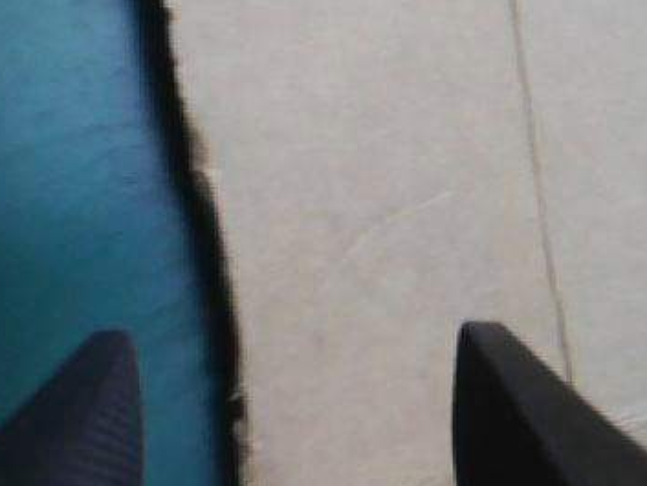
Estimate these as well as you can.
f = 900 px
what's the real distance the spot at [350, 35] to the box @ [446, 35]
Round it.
3 cm

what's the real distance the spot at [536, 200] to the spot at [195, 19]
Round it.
11 cm

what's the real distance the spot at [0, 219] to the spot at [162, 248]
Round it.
4 cm

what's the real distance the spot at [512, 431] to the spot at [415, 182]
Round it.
15 cm

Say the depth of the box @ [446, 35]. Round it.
24 cm

